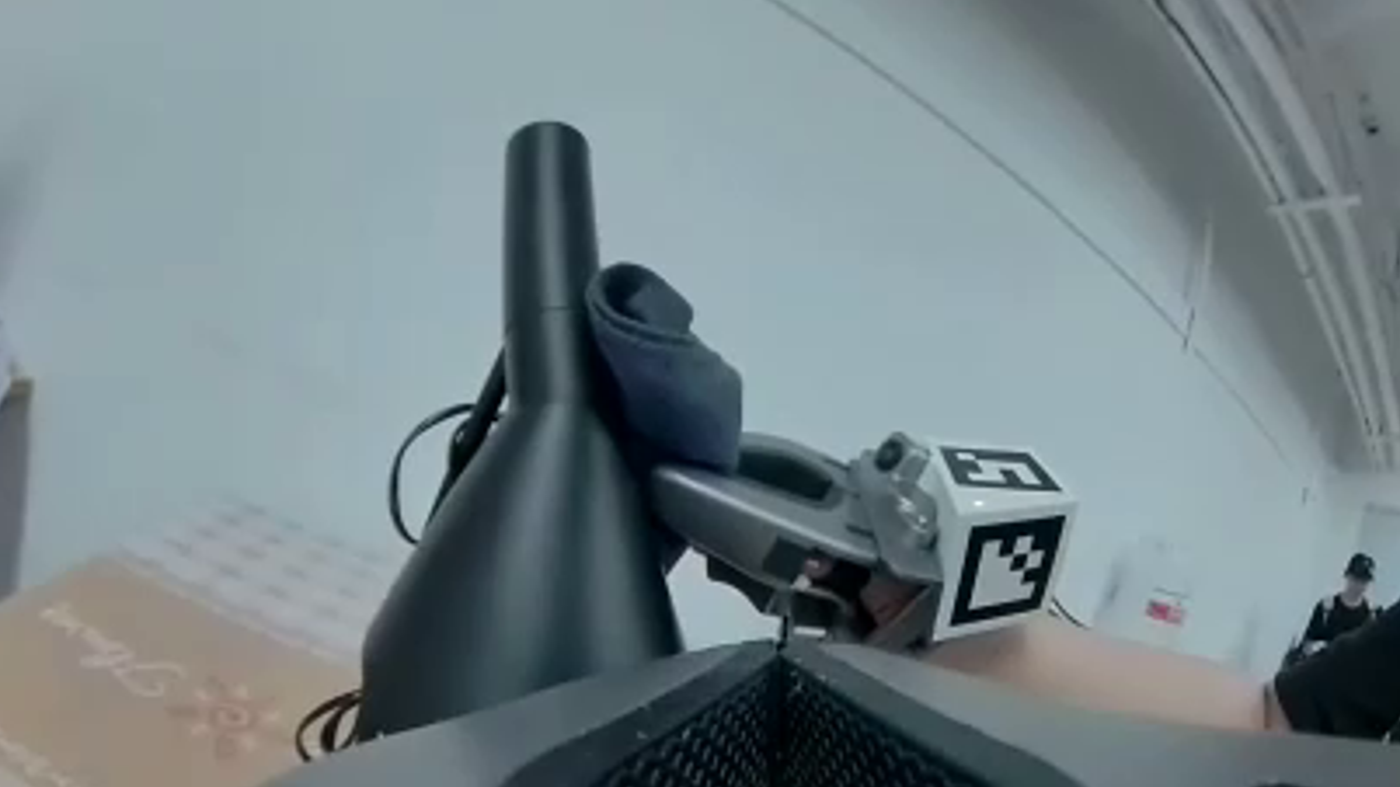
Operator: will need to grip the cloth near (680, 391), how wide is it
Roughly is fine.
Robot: Probably around 4 centimetres.
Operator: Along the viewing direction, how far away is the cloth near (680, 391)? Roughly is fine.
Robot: The depth is 20 centimetres.
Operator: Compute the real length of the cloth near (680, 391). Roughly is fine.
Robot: That's around 9 centimetres.
